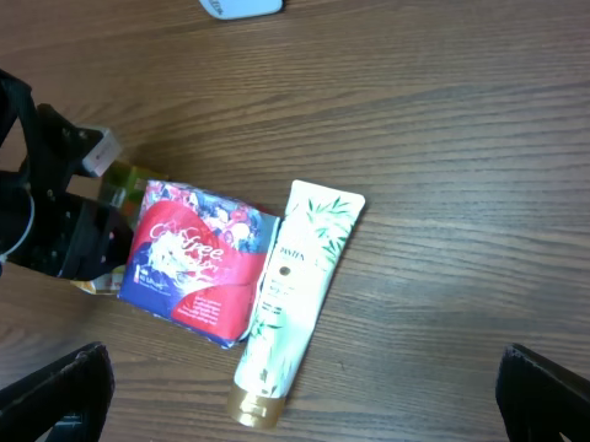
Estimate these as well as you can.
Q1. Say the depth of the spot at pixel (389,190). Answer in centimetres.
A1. 35.6 centimetres

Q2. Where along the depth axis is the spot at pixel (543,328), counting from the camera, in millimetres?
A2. 301 millimetres

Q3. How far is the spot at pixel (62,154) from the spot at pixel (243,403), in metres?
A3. 0.250 metres

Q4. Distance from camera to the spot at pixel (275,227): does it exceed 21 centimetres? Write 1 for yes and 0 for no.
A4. 1

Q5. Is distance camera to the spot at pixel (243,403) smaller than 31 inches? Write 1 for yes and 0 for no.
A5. 1

